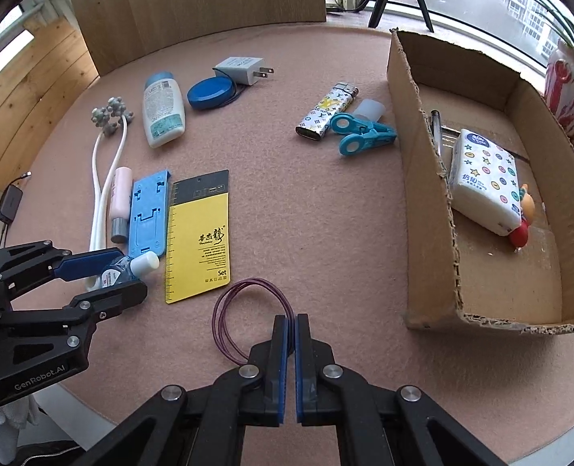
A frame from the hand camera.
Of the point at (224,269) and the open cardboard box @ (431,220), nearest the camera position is the open cardboard box @ (431,220).
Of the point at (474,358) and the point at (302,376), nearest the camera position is the point at (302,376).
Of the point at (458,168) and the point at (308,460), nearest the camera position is the point at (308,460).
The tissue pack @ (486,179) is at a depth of 0.12 m.
